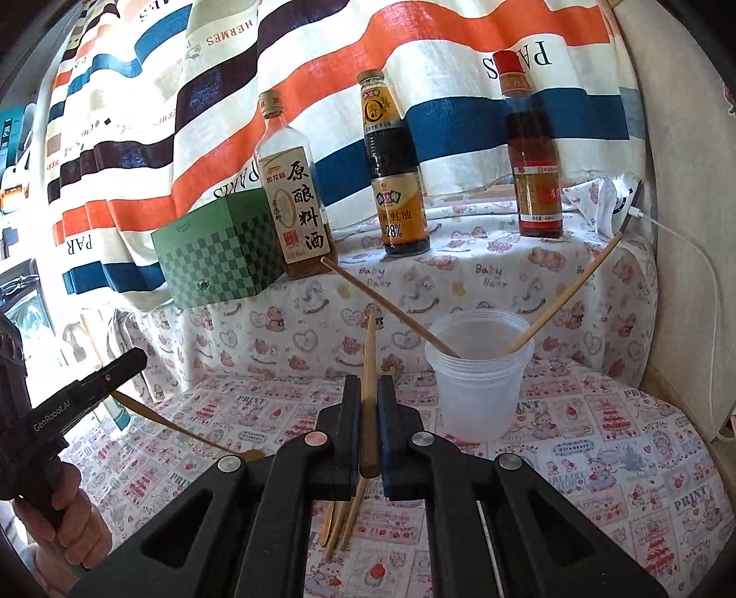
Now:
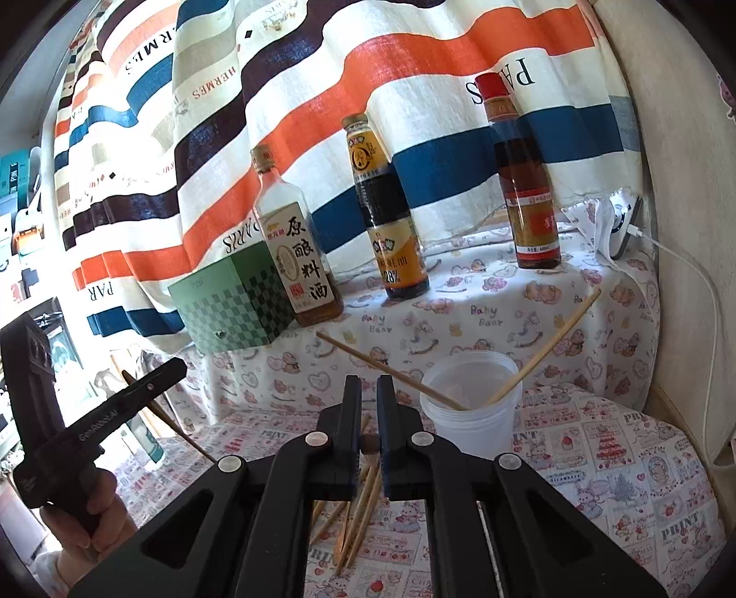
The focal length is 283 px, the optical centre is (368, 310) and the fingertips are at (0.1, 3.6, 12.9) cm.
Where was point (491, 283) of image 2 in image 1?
[496, 245]
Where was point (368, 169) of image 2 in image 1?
[381, 121]
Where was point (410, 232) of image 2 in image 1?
[416, 188]
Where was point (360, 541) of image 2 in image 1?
[354, 519]
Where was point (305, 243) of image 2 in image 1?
[306, 189]
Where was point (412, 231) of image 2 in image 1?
[418, 186]
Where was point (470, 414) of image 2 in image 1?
[480, 365]
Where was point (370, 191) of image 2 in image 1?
[380, 142]
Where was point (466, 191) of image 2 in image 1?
[478, 151]
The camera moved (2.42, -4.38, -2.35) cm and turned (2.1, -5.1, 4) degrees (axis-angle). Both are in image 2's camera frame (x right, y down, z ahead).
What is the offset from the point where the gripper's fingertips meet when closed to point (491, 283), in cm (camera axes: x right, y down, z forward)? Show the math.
Same point in image 1: (496, 245)
Lens distortion: too large to triangulate
Depth by eye ~ 30.8 cm
Right of the camera ~ 14.5 cm
Down from the camera ~ -3.1 cm
Offset = (right, down, depth) - fingertips = (14.5, -3.1, 30.8) - (0.1, 3.6, 12.9) = (14.4, -6.7, 17.9) cm
Is that point where the fingertips would close? no
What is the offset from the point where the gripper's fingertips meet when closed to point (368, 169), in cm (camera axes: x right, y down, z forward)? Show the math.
Same point in image 1: (381, 121)
Lens distortion: too large to triangulate
Depth by eye ~ 30.2 cm
Right of the camera ~ 0.1 cm
Down from the camera ~ -16.5 cm
Offset = (right, down, depth) - fingertips = (0.1, -16.5, 30.2) - (0.1, 3.6, 12.9) = (0.0, -20.1, 17.3) cm
Is that point where the fingertips would close? no
